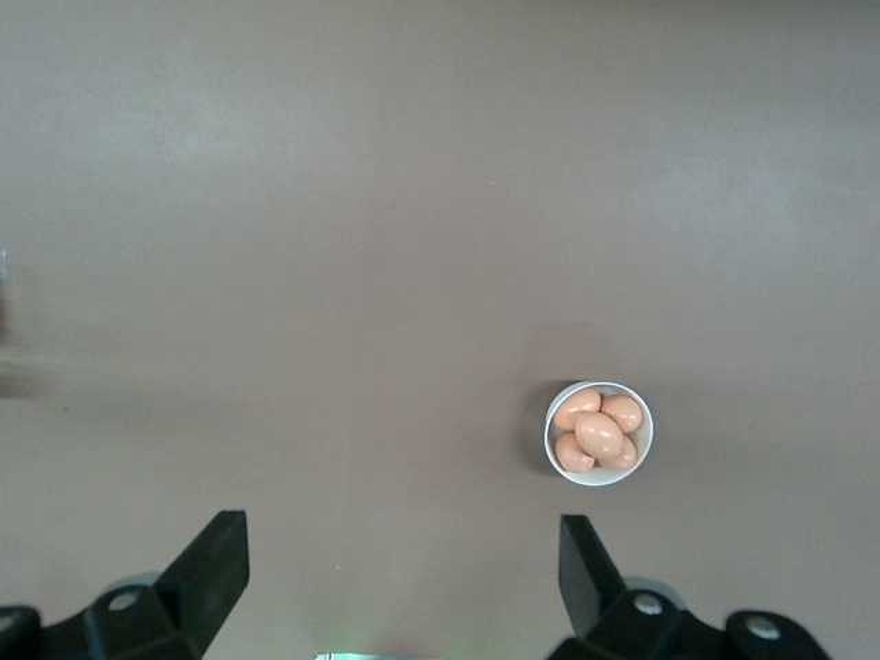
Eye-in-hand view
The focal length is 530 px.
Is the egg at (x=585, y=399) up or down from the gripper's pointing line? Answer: Down.
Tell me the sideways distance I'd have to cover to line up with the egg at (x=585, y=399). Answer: Right: 169 mm.
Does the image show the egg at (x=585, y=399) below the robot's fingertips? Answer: No.
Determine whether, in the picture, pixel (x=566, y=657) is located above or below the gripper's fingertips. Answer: Below.
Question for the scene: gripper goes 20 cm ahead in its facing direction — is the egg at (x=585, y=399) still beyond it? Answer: Yes.
